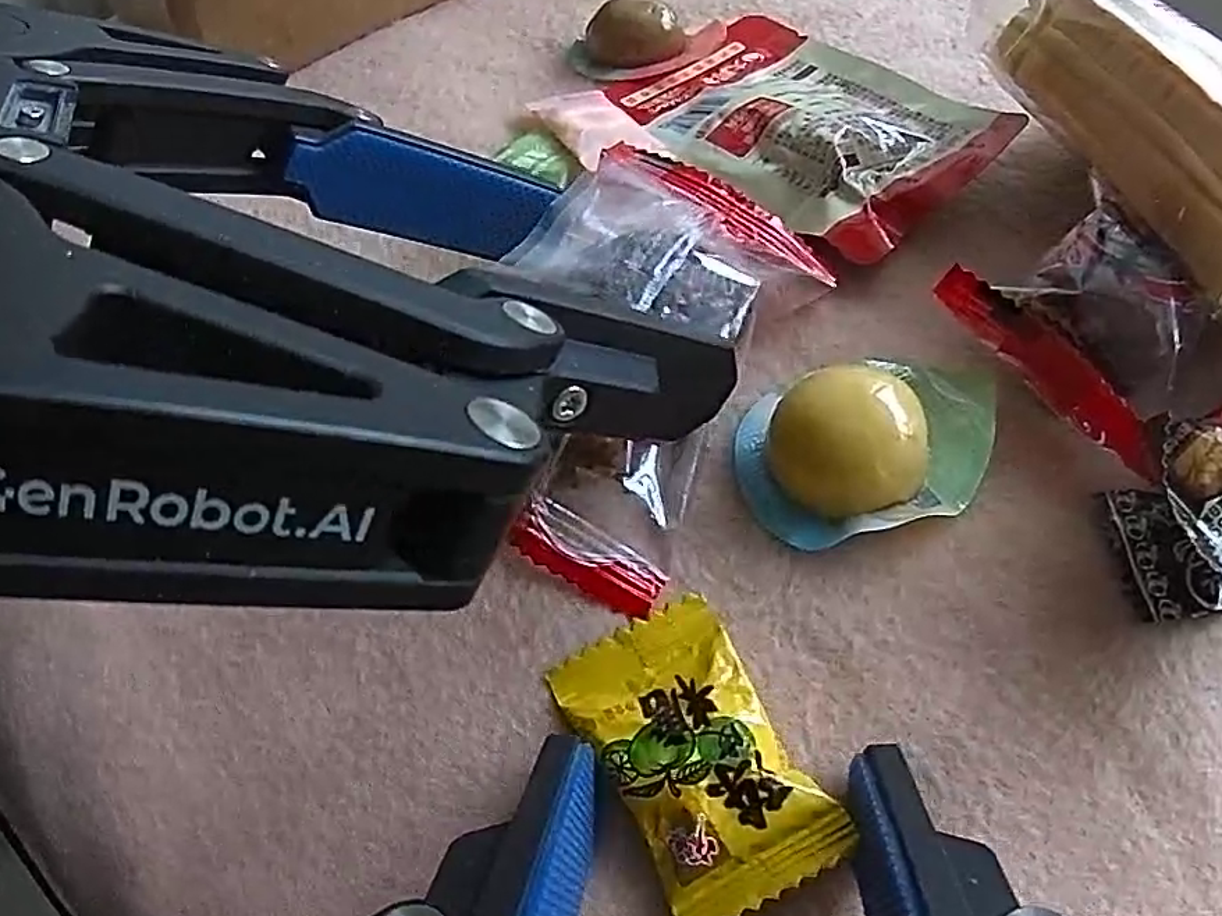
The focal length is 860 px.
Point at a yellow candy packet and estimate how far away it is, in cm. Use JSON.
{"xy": [664, 700], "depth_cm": 12.5}
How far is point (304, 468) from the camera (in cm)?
6.0
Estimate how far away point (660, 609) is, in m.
0.135
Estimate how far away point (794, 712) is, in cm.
13.1
